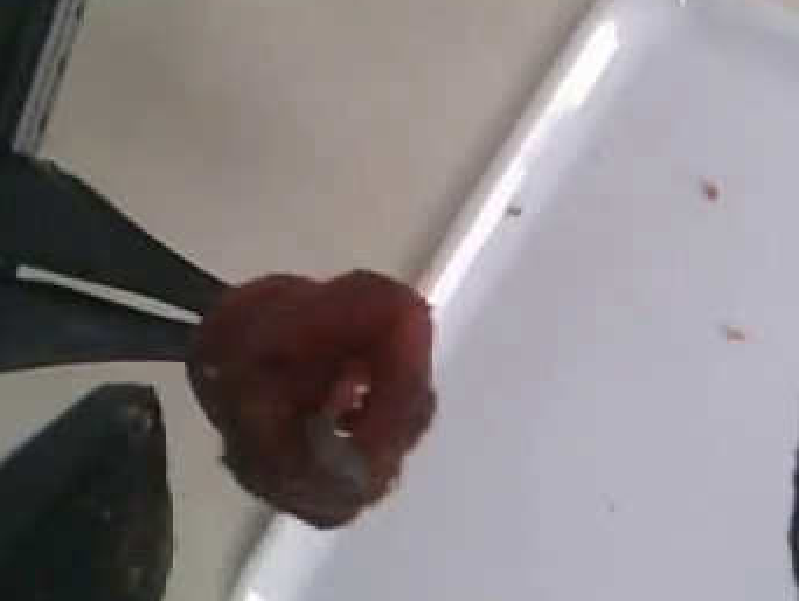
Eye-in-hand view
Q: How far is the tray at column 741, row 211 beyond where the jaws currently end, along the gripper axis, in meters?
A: 0.173 m
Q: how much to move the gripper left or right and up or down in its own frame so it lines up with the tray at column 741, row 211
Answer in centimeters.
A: Right 7.1 cm, down 4.9 cm
